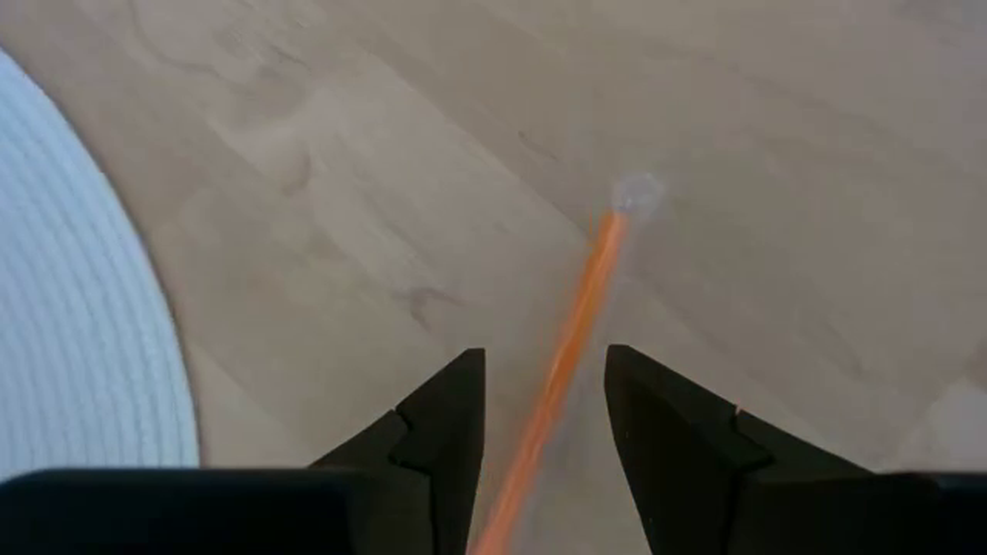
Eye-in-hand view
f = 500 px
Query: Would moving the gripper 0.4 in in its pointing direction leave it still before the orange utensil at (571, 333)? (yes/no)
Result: Yes.
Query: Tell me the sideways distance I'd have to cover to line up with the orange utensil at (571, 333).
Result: Right: 0.4 in.
